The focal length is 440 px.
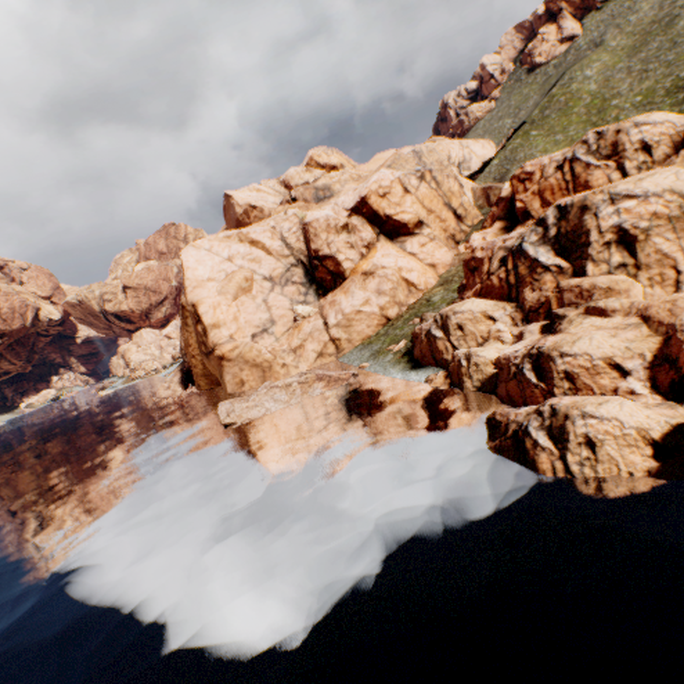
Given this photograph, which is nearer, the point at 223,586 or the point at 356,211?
the point at 223,586

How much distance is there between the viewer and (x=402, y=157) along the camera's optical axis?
66.5m

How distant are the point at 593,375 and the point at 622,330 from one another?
3.17 meters

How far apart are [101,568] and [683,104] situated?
79.2m

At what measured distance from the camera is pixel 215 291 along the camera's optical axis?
189 ft

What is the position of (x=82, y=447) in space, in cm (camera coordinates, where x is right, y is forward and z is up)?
(-2939, 4791, -1200)

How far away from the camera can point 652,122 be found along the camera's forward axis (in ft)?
157

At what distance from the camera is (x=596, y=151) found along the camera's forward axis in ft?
167

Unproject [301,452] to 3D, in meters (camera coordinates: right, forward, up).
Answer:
(-2.57, 26.82, -6.83)

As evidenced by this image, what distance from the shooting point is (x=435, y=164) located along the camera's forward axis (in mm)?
68206

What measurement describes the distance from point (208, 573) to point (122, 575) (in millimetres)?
4935

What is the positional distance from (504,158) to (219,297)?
55356mm

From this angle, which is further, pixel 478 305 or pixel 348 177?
pixel 348 177

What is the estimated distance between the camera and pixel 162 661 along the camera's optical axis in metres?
13.0

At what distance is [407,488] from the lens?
62.2ft

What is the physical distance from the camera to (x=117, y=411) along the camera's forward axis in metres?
65.6

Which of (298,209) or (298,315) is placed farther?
(298,209)

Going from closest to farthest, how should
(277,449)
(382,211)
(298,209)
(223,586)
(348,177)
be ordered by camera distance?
(223,586) → (277,449) → (382,211) → (298,209) → (348,177)

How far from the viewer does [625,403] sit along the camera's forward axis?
667 inches

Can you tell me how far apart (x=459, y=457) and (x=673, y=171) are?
2197cm

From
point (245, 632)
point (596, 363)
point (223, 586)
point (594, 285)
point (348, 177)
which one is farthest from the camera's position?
point (348, 177)

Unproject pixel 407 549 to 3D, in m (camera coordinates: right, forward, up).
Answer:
(2.24, 14.97, -7.18)

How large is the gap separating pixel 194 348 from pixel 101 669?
4779cm
